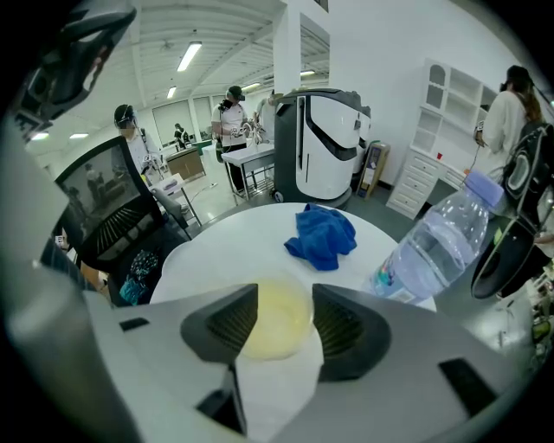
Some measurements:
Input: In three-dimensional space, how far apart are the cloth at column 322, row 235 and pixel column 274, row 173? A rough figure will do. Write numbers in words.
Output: One hundred eighteen centimetres
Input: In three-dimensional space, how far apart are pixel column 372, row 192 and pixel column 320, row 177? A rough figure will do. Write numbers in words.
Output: One hundred eleven centimetres
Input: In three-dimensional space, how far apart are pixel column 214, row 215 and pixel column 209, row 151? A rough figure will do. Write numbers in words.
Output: Two hundred twenty-two centimetres
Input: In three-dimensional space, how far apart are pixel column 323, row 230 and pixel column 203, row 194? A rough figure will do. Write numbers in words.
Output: Two hundred fifty centimetres
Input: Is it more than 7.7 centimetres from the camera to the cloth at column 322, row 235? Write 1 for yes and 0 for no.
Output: 1
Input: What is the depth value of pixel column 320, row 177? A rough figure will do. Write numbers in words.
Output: Ninety-five centimetres
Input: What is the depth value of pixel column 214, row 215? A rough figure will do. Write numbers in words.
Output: One hundred sixty-nine centimetres
